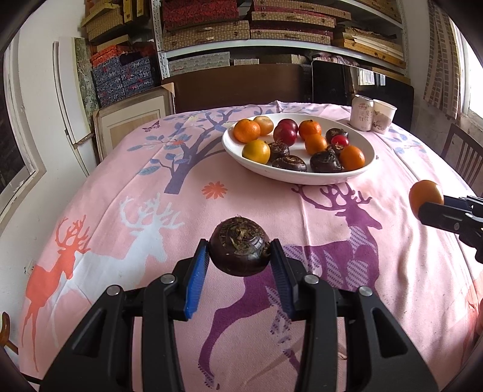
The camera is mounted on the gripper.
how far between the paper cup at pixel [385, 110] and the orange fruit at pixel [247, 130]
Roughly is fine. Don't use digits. three hundred seventy-eight millimetres
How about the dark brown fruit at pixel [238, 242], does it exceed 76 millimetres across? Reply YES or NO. NO
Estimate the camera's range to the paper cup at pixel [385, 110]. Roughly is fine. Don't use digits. three hundred twenty-three millimetres
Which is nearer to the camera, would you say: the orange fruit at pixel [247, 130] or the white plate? the orange fruit
